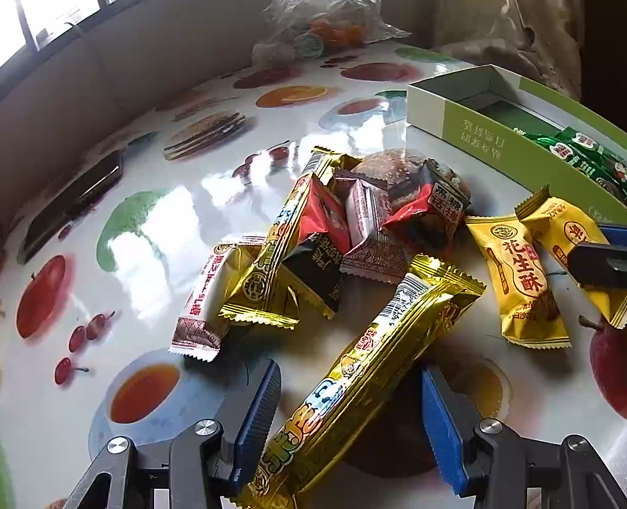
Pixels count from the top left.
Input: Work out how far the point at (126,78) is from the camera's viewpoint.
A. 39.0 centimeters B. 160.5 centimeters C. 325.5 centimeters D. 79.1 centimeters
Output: A.
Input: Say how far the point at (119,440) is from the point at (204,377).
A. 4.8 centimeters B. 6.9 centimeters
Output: B.
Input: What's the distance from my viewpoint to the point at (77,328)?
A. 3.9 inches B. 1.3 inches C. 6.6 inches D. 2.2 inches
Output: C.
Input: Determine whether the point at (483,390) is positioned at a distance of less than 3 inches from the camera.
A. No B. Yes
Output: A.
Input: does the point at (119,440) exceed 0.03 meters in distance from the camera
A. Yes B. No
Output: A.
